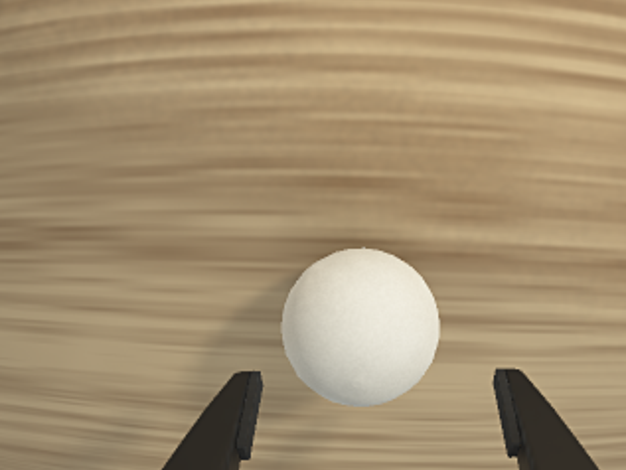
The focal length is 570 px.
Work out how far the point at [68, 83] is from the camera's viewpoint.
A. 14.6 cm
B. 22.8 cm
A
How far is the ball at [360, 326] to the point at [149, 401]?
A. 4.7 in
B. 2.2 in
A
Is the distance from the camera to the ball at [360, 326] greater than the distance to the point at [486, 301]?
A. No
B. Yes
A
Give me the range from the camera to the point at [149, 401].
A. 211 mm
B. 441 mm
A
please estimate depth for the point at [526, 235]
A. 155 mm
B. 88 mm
A
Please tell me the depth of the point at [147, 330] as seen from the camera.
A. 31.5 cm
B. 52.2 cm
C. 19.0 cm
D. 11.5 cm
C
